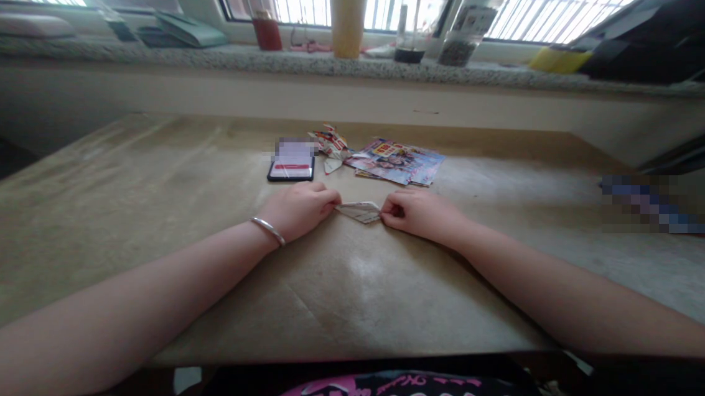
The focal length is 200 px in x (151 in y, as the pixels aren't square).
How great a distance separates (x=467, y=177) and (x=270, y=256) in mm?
387

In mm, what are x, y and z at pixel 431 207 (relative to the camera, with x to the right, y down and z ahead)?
(95, 16, 238)

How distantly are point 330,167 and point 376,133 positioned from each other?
0.219m

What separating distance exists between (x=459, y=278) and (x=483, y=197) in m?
0.199

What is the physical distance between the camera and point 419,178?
374 mm

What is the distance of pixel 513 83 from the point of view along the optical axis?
0.426 metres

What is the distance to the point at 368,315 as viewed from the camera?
202 mm

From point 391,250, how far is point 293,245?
0.425ft

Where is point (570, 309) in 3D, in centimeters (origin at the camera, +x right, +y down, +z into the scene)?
(20.8, 14.1, 18.5)

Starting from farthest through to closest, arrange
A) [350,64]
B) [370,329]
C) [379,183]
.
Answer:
1. [350,64]
2. [379,183]
3. [370,329]

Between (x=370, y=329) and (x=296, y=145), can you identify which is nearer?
(x=370, y=329)

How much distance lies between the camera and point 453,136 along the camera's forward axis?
0.510 metres

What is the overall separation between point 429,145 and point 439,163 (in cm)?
8.7

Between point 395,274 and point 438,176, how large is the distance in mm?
257

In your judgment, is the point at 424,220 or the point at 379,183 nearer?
the point at 424,220

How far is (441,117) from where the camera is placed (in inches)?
20.78

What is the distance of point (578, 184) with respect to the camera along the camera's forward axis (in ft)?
1.313

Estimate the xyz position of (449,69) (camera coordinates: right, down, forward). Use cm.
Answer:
(19.8, -34.8, 41.3)

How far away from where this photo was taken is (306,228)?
0.241 metres

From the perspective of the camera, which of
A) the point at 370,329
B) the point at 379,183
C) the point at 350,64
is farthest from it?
the point at 350,64

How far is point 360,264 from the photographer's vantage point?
0.244 metres

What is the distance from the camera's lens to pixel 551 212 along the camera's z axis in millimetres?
330
